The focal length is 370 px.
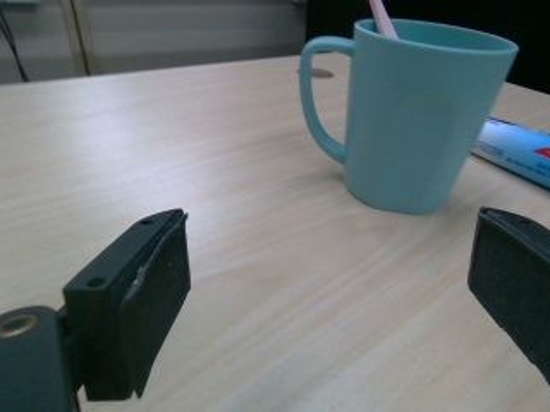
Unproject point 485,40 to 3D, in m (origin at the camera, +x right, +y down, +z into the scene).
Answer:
(0.126, -0.099, 0.215)

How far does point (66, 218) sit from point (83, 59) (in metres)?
1.295

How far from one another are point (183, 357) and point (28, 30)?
4.474ft

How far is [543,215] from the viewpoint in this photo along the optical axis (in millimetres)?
241

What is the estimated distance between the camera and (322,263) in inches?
7.56

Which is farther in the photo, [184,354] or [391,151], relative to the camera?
[391,151]

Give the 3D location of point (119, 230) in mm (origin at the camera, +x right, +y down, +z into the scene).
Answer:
(-83, 13, 205)

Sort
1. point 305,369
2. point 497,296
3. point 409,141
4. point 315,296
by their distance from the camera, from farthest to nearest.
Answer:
point 409,141 > point 315,296 > point 305,369 > point 497,296

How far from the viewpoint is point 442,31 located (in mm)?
232

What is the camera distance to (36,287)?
0.170 m

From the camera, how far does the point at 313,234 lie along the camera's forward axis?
211 mm

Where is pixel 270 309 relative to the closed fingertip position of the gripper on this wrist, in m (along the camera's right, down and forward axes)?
(-0.017, 0.039, 0.053)

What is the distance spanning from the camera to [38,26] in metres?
1.165

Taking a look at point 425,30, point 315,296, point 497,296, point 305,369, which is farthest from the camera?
point 425,30

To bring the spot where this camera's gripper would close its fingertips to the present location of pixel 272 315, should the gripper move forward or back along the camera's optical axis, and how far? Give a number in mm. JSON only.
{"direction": "forward", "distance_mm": 50}

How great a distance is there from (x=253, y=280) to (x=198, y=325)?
0.112ft

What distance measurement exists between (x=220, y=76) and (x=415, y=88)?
12.19 inches

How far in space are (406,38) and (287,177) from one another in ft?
0.393

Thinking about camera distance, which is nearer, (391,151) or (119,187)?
(391,151)

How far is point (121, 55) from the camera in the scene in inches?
53.18

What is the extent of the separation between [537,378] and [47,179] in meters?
0.280

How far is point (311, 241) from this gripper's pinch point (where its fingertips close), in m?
0.094

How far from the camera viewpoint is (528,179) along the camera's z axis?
0.279 meters

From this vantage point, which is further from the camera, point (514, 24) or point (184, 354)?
point (514, 24)

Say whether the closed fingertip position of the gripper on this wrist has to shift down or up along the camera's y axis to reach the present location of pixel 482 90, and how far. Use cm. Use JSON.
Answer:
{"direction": "up", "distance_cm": 6.6}

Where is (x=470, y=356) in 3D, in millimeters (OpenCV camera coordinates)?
(81, 63, 150)

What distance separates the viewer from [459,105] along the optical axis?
184 mm
